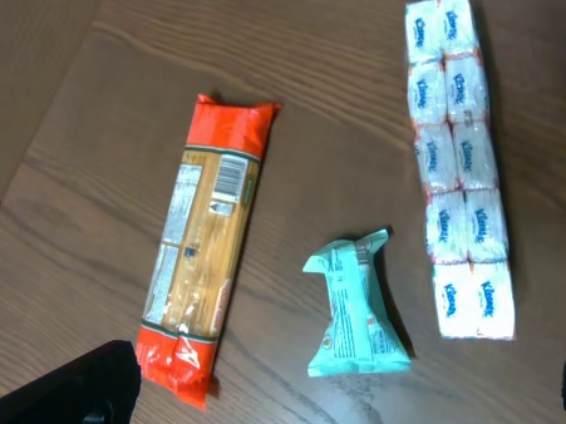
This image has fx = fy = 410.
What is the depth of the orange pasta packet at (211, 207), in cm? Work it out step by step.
Actual size: about 27.5 cm
Opposite edges: (167, 387), (236, 107)
Size in pixels = sqrt((236 - 167)^2 + (387 - 107)^2) = 288 px
Depth = focal length * actual size / size in pixels = 410 * 27.5 / 288 = 39.1 cm
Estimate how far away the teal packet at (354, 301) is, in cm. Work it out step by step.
Actual size: about 11.1 cm
Opposite edges: (351, 242), (359, 373)
Size in pixels = sqrt((359 - 351)^2 + (373 - 242)^2) = 131 px
Depth = focal length * actual size / size in pixels = 410 * 11.1 / 131 = 34.7 cm
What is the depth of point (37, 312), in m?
0.47
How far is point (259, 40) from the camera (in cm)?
45.0
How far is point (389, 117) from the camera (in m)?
0.40
